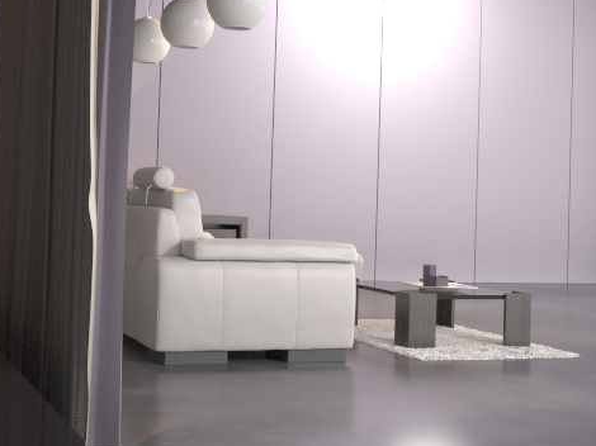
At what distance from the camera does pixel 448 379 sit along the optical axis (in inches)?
187

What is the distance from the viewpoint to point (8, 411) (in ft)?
7.30

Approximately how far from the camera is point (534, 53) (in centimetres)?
1043

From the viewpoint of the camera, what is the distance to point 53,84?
327 cm

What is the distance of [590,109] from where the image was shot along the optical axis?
10691mm

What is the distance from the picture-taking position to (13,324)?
371 cm

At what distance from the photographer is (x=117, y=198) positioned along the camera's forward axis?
3.14 m

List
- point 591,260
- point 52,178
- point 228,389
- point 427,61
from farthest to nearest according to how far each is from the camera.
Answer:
point 591,260 → point 427,61 → point 228,389 → point 52,178

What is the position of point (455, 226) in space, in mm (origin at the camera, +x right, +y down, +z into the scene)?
(1414, 23, 10168)

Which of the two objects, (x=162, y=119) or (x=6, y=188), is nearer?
(x=6, y=188)

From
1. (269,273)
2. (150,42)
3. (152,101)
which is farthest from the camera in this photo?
(152,101)

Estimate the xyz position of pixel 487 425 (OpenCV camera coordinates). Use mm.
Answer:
(631, 672, 3825)

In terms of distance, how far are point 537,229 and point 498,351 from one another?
16.8 feet

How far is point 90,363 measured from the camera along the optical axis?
105 inches

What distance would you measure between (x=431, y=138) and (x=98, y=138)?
23.6 feet

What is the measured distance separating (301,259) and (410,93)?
17.1 feet

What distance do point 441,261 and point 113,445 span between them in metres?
7.18

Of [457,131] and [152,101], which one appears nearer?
[152,101]

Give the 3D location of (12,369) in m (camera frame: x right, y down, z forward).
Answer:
(-0.69, 0.35, 2.72)

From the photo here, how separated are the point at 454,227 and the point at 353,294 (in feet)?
17.0

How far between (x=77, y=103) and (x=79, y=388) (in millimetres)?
708

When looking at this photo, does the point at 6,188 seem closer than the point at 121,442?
No

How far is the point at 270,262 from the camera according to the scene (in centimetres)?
498
